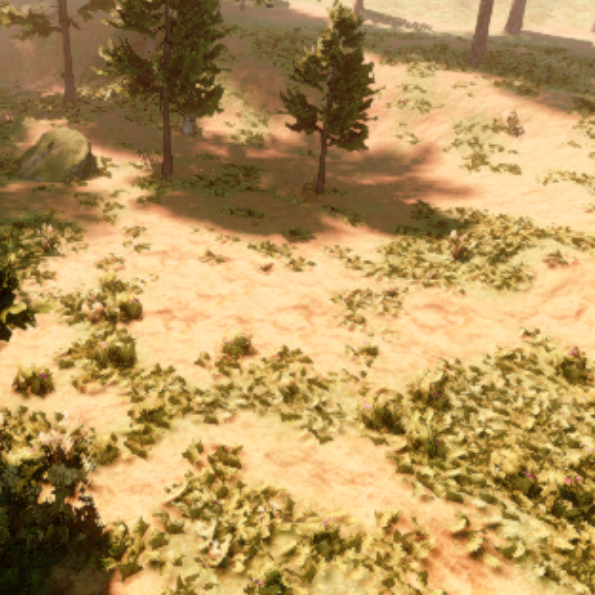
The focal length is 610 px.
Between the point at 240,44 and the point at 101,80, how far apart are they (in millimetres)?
8322

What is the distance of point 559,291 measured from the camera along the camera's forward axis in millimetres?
15000

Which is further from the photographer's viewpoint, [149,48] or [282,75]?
[149,48]

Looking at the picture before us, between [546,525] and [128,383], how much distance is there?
6.50m

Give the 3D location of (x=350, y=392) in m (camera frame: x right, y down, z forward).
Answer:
(0.82, 1.53, 11.34)

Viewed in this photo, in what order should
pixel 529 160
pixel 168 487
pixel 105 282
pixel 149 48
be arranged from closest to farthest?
pixel 168 487, pixel 105 282, pixel 529 160, pixel 149 48

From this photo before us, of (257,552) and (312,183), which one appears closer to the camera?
(257,552)

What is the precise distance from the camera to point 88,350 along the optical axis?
37.9 feet

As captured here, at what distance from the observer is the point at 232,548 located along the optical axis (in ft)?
26.8

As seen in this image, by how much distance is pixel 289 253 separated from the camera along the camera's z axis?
53.5 ft

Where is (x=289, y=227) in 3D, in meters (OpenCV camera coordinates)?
(-0.29, -2.15, 18.00)

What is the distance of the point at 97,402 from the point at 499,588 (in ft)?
20.2

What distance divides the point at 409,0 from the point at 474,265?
38.8 metres

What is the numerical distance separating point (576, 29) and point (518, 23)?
7665 mm

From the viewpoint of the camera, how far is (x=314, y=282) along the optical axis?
15.0 metres

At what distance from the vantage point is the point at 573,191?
20563mm

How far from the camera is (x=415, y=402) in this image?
37.3 feet

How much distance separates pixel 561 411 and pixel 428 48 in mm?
25188

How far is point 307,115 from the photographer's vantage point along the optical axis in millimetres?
19490

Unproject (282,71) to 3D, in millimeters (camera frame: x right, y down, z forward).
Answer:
(-753, -11618, 29954)

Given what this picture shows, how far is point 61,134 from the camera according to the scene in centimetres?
2110

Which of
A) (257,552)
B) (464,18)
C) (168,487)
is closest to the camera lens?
(257,552)

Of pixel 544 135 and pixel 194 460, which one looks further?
pixel 544 135
